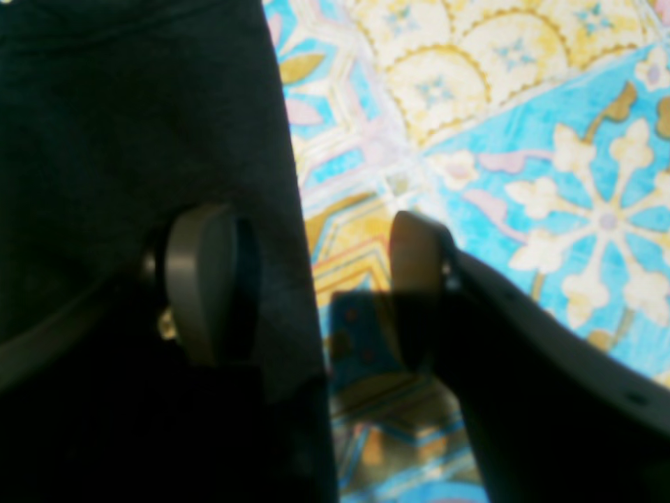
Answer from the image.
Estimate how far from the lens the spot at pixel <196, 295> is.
~3.1 inches
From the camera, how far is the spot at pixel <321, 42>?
~5.0 inches
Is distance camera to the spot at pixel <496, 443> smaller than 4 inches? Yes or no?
yes
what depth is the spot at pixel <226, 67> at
~5.0 inches
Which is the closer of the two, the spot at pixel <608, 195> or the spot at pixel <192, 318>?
the spot at pixel <192, 318>
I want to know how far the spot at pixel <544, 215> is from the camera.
~4.7 inches
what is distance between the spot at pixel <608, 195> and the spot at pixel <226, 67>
~5.0 inches
